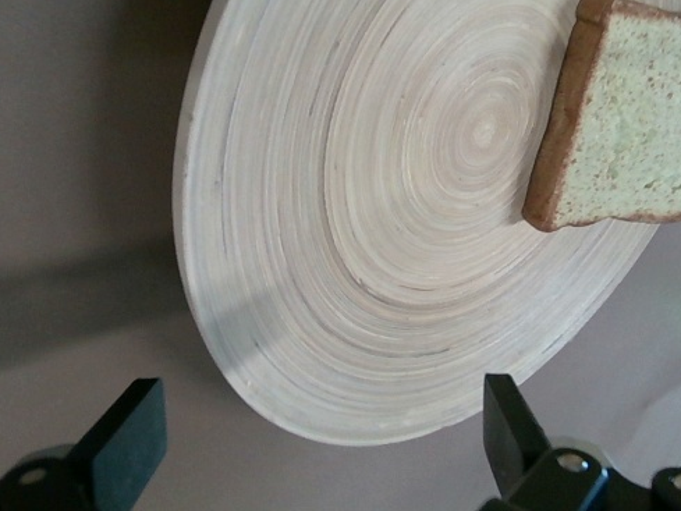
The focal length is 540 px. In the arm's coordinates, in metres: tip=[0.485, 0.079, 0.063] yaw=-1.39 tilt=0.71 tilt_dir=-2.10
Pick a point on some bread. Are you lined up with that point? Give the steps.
Bread: pixel (670, 107)
Going straight down, the gripper lands at: (276, 318)
Error right in the picture ≈ 0.210 m
Error up in the picture ≈ 0.034 m
Picture right, in the arm's axes = (cos(yaw), sin(yaw)) = (cos(-1.39), sin(-1.39)) = (0.180, -0.984)
Picture up, in the arm's axes = (-sin(yaw), cos(yaw)) = (0.984, 0.180)
Move = error right · picture right + error up · picture up = 0.210 · (0.180, -0.984) + 0.034 · (0.984, 0.180) = (0.071, -0.201) m
Target = tip + move = (0.485, 0.079) + (0.071, -0.201) = (0.556, -0.122) m
Length of the move = √(0.071² + (-0.201)²) = 0.213 m
Lined up (within 0.02 m)? 0.213 ≥ 0.02, so no
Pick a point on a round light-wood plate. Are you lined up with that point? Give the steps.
Round light-wood plate: pixel (364, 268)
Going straight down, the gripper lands at: (276, 318)
Error right in the picture ≈ 0.046 m
Error up in the picture ≈ -0.008 m (as if seen from straight overhead; perspective puts the point's pixel above the landing spot)
Picture right, in the arm's axes = (cos(yaw), sin(yaw)) = (cos(-1.39), sin(-1.39)) = (0.180, -0.984)
Picture up, in the arm's axes = (-sin(yaw), cos(yaw)) = (0.984, 0.180)
Move = error right · picture right + error up · picture up = 0.046 · (0.180, -0.984) + (-0.008) · (0.984, 0.180) = (0.000, -0.047) m
Target = tip + move = (0.485, 0.079) + (0.000, -0.047) = (0.485, 0.032) m
Length of the move = √(0.000² + (-0.047)²) = 0.047 m
Lined up (within 0.02 m)? 0.047 ≥ 0.02, so no
